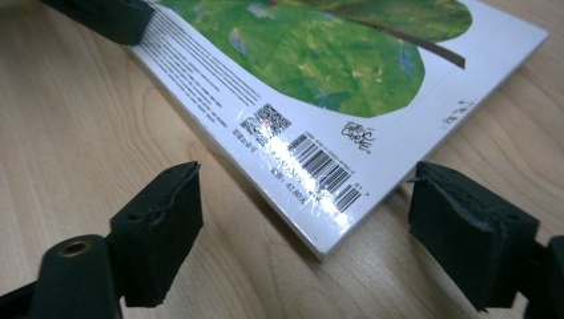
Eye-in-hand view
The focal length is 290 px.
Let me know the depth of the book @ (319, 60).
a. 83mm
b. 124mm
b.
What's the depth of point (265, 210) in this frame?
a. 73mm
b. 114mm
b.
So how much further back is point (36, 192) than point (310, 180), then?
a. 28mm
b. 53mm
a.
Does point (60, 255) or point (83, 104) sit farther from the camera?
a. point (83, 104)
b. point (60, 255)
a.
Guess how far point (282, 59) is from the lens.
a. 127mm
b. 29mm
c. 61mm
a.
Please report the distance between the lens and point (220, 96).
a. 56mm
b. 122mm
b.
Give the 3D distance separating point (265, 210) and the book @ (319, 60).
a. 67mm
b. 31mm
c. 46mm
a.
